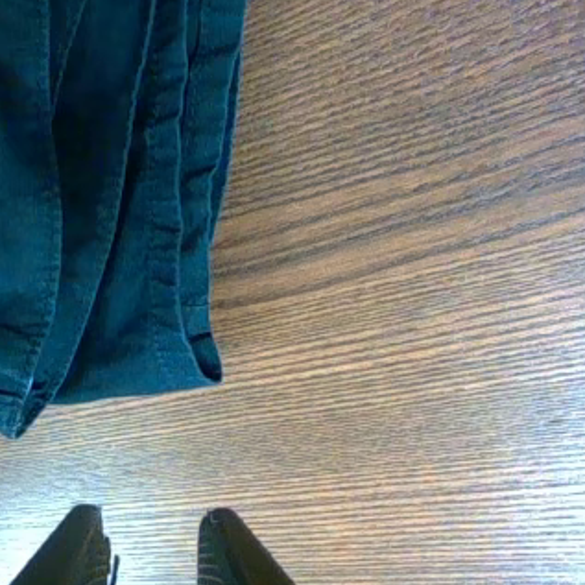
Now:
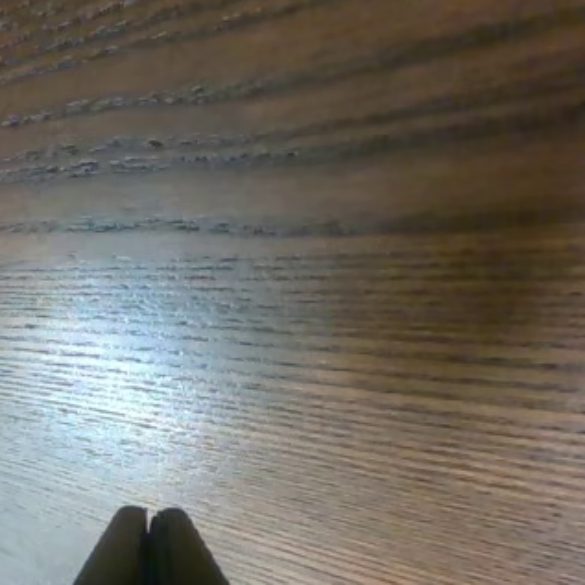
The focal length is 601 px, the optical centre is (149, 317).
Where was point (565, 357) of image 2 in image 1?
[366, 334]
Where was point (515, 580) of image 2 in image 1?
[377, 459]
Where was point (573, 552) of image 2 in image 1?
[394, 431]
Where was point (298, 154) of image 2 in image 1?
[249, 268]
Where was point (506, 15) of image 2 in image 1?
[316, 213]
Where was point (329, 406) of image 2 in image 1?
[276, 389]
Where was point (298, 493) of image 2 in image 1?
[266, 451]
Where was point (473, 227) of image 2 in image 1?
[321, 288]
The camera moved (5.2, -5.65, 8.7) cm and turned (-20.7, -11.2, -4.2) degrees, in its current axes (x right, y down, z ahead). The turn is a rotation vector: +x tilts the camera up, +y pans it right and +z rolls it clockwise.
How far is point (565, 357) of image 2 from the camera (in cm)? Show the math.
Same point in image 1: (366, 334)
Lens distortion: small
With the camera's turn undone = (366, 334) rotated by (20.7, 11.2, 4.2) degrees = (536, 123)
Disparity in y = 123 − 357 = -234 px
Pixels from centre = 123 − 317 = -194 px
Depth = (focal length × move down − pixels from centre × move ahead) ÷ disparity = (601 × (-5.65) − (-194) × 8.7) ÷ (-234) = (-3395.65 − (-1687.8)) ÷ (-234) = -1707.85 ÷ (-234) = 7.3 cm
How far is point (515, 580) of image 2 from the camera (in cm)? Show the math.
Same point in image 1: (377, 459)
Lens distortion: small
With the camera's turn undone = (377, 459) rotated by (20.7, 11.2, 4.2) degrees = (513, 264)
Disparity in y = 264 − 580 = -316 px
Pixels from centre = 264 − 317 = -53 px
Depth = (focal length × move down − pixels from centre × move ahead) ÷ disparity = (601 × (-5.65) − (-53) × 8.7) ÷ (-316) = (-3395.65 − (-461.1)) ÷ (-316) = -2934.55 ÷ (-316) = 9.3 cm
